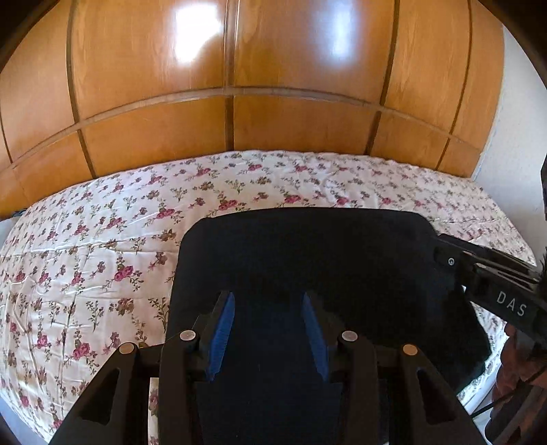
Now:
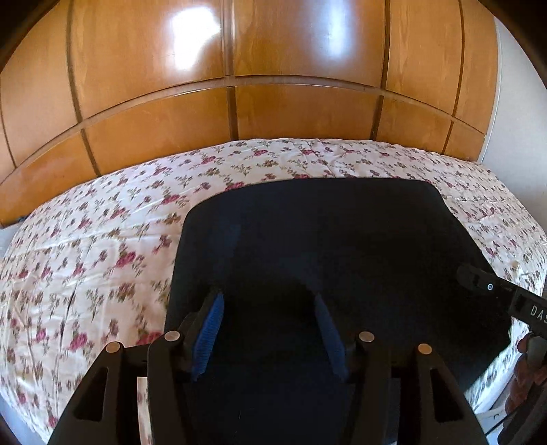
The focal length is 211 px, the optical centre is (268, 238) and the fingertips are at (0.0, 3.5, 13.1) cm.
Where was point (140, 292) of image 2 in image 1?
[139, 307]
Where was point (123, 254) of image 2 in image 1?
[121, 267]
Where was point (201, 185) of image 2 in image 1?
[195, 201]
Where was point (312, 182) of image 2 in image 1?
[305, 212]
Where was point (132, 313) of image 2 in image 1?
[132, 327]
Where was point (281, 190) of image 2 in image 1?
[273, 217]
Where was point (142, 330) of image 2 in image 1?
[142, 344]
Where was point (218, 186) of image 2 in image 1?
[212, 202]
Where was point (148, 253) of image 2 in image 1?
[145, 269]
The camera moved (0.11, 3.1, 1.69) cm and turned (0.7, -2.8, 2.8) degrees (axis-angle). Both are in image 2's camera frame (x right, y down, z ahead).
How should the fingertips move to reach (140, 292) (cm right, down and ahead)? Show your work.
Match in image 1: (139, 307)
Lens distortion: too large to triangulate
Depth by eye ≈ 18.4 cm
Right of the camera ≈ -13.3 cm
Down from the camera ≈ 5.6 cm
Offset = (right, down, depth) − fingertips = (-13.3, 5.6, 18.4) − (0.0, 3.5, 13.1) = (-13.3, 2.1, 5.3) cm
Between the fingers? no
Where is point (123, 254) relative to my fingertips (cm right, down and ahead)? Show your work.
Match in image 1: (121, 267)
Lens distortion: too large to triangulate
Depth by eye ≈ 22.0 cm
Right of the camera ≈ -18.3 cm
Down from the camera ≈ 2.0 cm
Offset = (right, down, depth) − fingertips = (-18.3, 2.0, 22.0) − (0.0, 3.5, 13.1) = (-18.3, -1.5, 8.9) cm
Between the fingers? no
